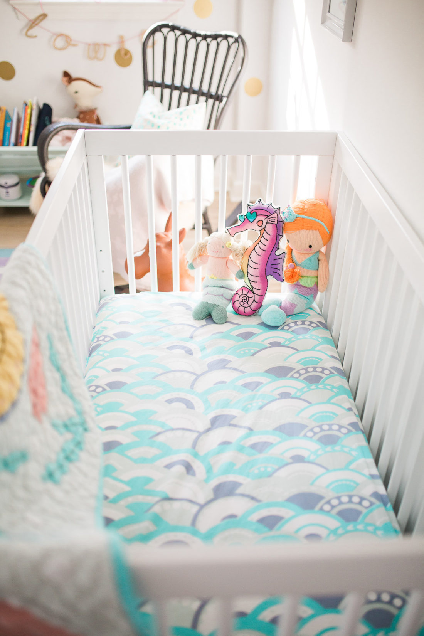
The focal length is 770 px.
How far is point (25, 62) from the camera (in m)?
4.318
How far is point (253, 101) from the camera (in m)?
4.408
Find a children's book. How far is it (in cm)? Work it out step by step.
Position in the image: (33, 121)
Edges: (30, 145), (36, 98)
Size in pixels = sqrt((36 - 30)**2 + (145 - 98)**2) = 47 px
Physical size ~ 26.0 cm
Depth = focal length * physical size / size in pixels = 770 * 26.0 / 47 = 426.0 cm
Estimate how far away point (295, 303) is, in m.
2.768
